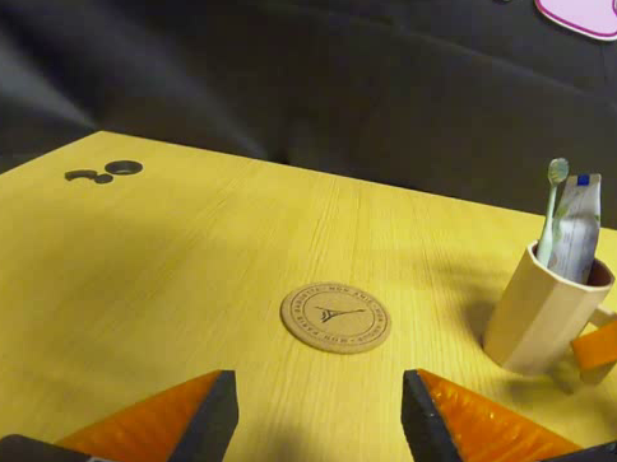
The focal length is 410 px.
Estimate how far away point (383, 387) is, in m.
0.250
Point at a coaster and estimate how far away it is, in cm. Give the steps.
Position in the image: (337, 317)
Edges: (282, 309), (389, 327)
Span in the image = sqrt((389 - 282)^2 + (327 - 309)^2) = 109 px
True span ≈ 8.8 cm
Depth = focal length * true span / span in the image = 410 * 8.8 / 109 = 33.1 cm
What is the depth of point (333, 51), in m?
0.518
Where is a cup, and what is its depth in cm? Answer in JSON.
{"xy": [547, 304], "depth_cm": 24.2}
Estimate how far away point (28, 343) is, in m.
0.210
